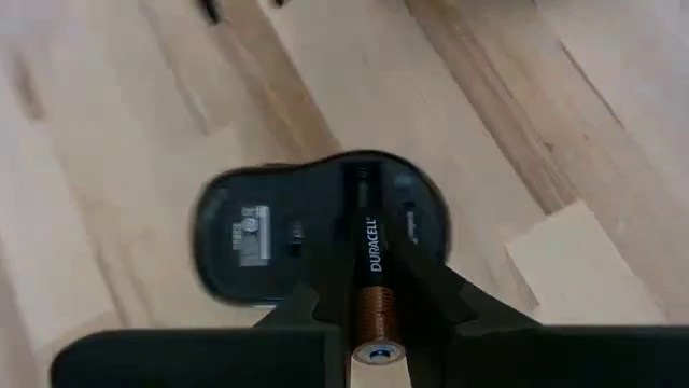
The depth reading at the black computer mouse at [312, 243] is 12 cm.
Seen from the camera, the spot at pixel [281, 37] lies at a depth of 19 cm.
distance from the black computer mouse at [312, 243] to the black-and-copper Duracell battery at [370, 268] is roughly 4 cm
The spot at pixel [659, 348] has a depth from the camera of 3 cm.
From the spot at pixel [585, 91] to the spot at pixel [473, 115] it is 6 cm.
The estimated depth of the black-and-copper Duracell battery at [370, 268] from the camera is 9 cm.
